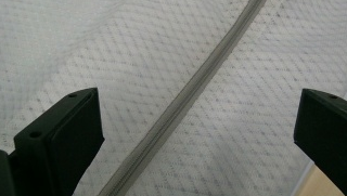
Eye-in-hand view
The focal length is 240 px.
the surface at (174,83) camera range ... 6.2 in.
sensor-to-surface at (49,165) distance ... 2.6 in.
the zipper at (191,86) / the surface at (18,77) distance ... 4.5 in.
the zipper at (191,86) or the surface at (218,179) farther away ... The zipper at (191,86).
